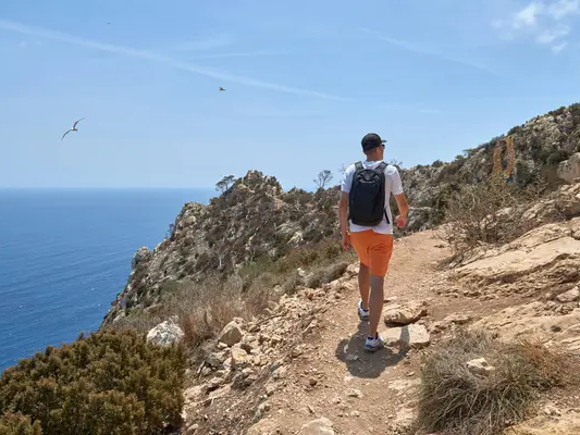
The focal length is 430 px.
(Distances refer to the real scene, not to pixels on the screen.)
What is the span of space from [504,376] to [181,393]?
10.5 ft

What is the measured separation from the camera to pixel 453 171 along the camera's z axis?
24.1 meters

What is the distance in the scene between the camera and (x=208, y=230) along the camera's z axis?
33765 mm

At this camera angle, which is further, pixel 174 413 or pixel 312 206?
pixel 312 206

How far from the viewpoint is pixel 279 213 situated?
31318 millimetres

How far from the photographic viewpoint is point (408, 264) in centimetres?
742

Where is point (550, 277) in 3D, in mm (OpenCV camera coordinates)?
(2786, 648, 4517)

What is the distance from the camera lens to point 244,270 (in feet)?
47.8

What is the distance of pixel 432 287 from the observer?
5.69 m

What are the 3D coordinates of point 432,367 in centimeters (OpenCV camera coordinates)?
(100, 105, 298)

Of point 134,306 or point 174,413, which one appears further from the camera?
point 134,306

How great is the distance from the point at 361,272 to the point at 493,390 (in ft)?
6.81

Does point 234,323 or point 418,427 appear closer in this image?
point 418,427

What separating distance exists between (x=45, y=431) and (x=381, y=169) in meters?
3.88

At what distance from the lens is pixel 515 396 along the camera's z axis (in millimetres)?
2480

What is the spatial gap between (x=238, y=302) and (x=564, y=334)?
473 centimetres

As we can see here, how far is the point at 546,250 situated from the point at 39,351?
6.00 m

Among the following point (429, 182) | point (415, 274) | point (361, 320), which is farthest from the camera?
point (429, 182)

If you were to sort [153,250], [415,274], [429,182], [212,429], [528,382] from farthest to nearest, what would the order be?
[153,250]
[429,182]
[415,274]
[212,429]
[528,382]

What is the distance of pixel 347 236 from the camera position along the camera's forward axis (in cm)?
439

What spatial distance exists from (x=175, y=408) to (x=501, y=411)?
122 inches

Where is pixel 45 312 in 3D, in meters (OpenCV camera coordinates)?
(-26.21, 10.21, 46.79)

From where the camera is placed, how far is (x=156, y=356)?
192 inches
